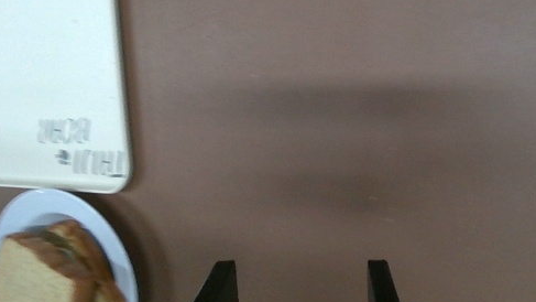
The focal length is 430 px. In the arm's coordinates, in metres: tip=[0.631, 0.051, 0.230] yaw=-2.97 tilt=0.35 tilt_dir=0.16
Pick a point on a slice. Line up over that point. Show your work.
Slice: pixel (42, 287)
Going straight down, the gripper lands at: (402, 162)
Offset right in the image ≈ -0.366 m
Offset up in the image ≈ -0.138 m
Image right, in the arm's axes = (cos(yaw), sin(yaw)) = (cos(-2.97), sin(-2.97)) = (-0.985, -0.171)
Image up, in the arm's axes = (-sin(yaw), cos(yaw)) = (0.171, -0.985)
Move = offset right × image right + offset up × image up = -0.366 × (-0.985, -0.171) + (-0.138) × (0.171, -0.985) = (0.337, 0.199) m
Target = tip + move = (0.631, 0.051) + (0.337, 0.199) = (0.968, 0.250) m
Length of the move = √(0.337² + 0.199²) = 0.391 m
Lined up already (within 0.02 m)? 0.391 ≥ 0.02, so no
